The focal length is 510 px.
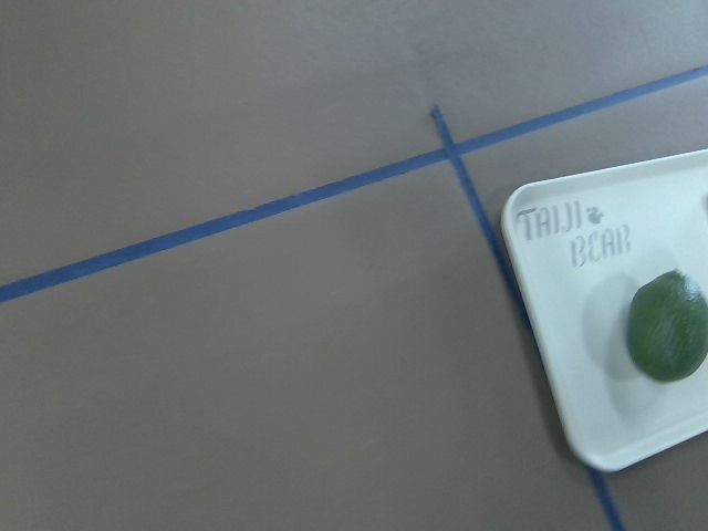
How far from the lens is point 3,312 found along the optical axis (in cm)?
29.9

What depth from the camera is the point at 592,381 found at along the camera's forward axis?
0.392 m

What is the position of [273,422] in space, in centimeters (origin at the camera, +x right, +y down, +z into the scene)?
(-5.1, 9.7, 32.6)

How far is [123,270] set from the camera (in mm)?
322

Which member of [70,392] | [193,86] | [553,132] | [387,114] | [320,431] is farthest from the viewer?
[553,132]

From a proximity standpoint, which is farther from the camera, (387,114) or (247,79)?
(387,114)

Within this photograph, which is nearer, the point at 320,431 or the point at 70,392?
the point at 70,392

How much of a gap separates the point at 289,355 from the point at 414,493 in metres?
0.123

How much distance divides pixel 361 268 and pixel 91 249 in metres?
0.175

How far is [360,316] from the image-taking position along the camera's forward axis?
1.170ft

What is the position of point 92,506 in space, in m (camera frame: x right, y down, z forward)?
(-0.148, 0.134, 0.289)

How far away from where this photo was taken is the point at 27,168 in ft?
1.047

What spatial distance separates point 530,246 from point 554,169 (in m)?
0.077

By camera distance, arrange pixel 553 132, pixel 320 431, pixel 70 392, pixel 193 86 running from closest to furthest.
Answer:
pixel 70 392 < pixel 320 431 < pixel 193 86 < pixel 553 132

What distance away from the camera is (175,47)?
0.364m

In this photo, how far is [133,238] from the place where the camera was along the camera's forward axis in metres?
0.327

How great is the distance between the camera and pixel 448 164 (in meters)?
0.404

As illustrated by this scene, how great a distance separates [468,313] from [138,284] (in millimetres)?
228

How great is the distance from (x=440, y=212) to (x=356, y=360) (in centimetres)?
13.0

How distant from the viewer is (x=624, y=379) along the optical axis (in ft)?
1.313

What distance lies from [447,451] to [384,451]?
4.6 cm

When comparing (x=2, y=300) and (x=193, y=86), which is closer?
(x=2, y=300)

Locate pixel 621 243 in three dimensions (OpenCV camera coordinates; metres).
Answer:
(0.224, -0.021, 0.431)
